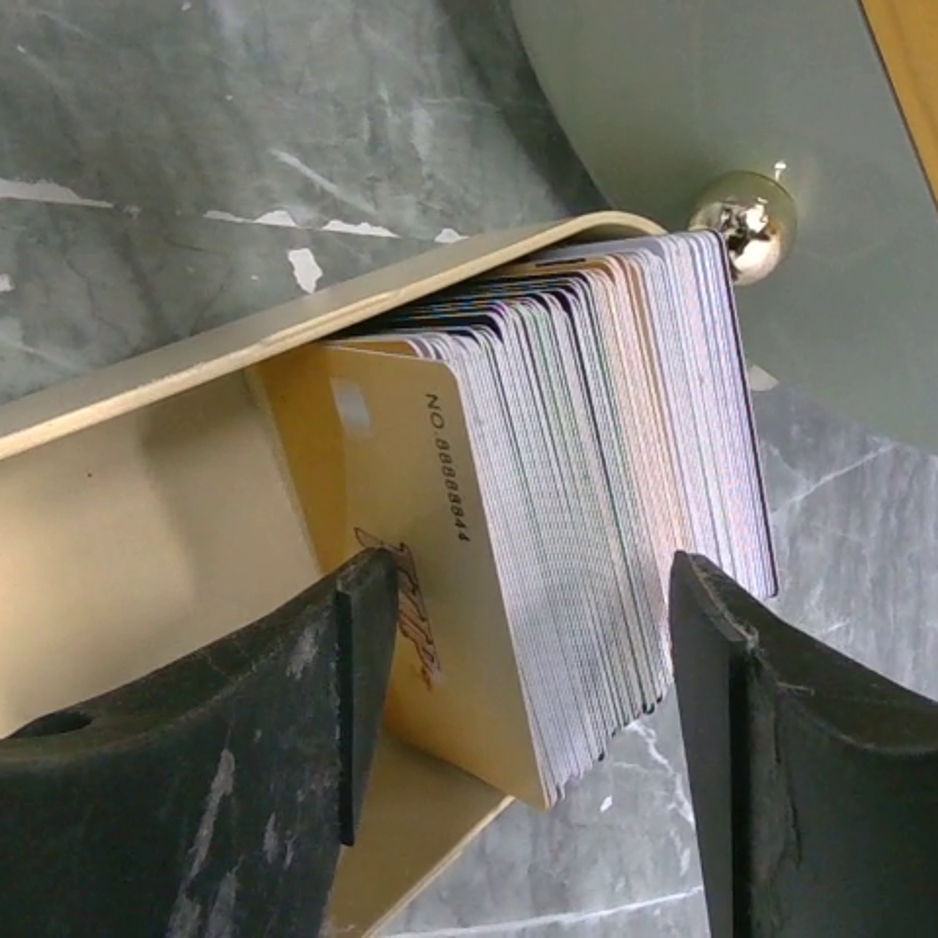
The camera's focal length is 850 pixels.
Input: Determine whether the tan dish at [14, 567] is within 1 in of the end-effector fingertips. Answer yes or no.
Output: no
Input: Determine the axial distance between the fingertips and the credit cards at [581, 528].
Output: about 6 mm
